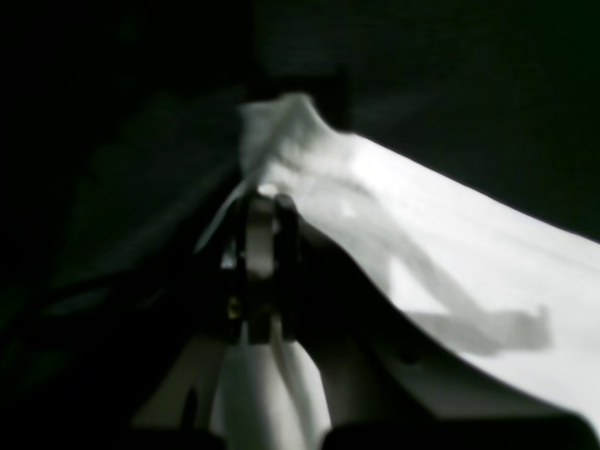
| point (332, 212) depth | 11.8 centimeters |
| camera depth of point (377, 67) | 12.3 centimeters |
| point (454, 252) depth | 13.1 centimeters |
| distance from camera to point (520, 35) | 12.7 centimeters |
